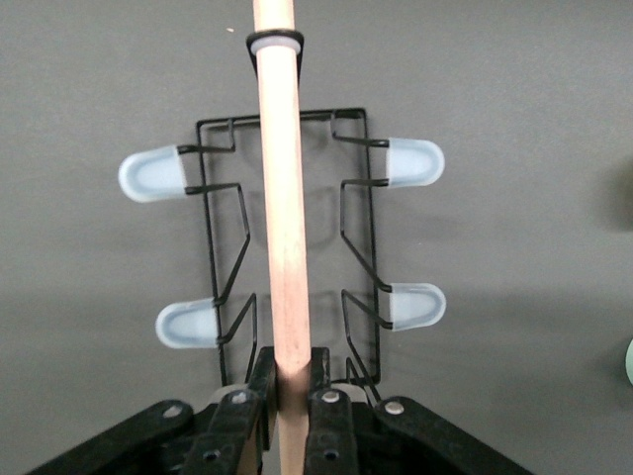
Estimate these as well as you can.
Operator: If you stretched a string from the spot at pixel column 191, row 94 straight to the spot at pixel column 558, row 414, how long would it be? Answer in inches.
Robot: Roughly 16.5 inches
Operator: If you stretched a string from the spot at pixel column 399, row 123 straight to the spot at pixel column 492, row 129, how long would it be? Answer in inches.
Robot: Roughly 3.1 inches
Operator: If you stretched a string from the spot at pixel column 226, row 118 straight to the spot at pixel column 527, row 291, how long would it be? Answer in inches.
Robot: Roughly 11.4 inches
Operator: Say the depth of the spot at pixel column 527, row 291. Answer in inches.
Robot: Roughly 13.0 inches
